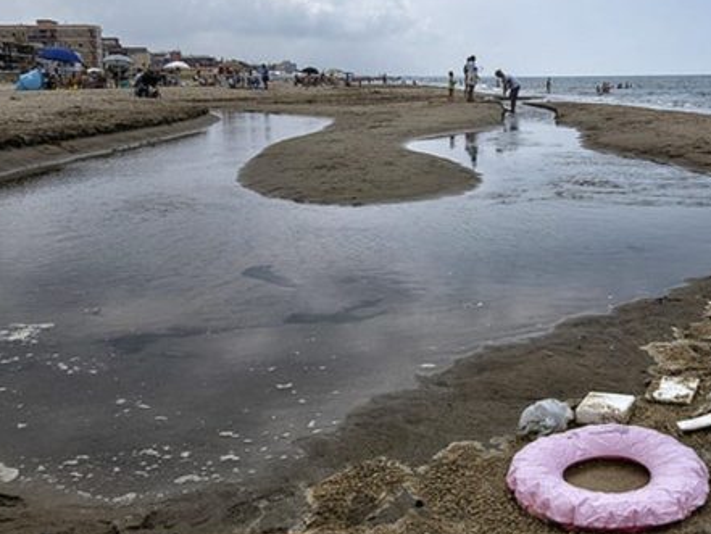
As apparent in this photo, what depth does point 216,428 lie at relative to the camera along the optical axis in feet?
17.6

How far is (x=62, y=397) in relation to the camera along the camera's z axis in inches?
231

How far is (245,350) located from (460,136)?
73.7ft

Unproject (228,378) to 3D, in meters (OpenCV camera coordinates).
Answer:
(-1.09, 0.95, 6.25)

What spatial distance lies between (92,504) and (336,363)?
262 centimetres

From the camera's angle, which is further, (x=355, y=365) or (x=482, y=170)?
(x=482, y=170)

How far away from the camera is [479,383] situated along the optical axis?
5.96 metres

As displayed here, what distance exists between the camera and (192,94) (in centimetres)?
5670

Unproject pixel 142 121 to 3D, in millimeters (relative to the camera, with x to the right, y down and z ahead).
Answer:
(-8828, -6021, 30065)

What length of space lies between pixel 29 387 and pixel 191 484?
2.24 m

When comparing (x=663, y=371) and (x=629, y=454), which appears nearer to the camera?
(x=629, y=454)

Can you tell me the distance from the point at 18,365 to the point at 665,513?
212 inches

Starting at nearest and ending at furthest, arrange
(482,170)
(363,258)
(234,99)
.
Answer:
(363,258) → (482,170) → (234,99)

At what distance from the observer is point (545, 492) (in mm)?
4034

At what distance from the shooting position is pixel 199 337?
721 cm

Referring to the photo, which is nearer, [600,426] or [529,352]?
[600,426]

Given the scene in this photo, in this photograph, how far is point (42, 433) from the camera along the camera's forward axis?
5303mm

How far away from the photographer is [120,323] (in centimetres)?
760

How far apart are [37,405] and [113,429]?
0.83m

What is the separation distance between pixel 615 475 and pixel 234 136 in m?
26.5

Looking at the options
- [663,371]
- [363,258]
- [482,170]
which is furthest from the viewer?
[482,170]

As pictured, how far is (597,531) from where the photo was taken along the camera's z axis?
3826 millimetres

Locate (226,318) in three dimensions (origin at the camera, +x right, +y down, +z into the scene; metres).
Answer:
(-1.37, 0.55, 7.75)
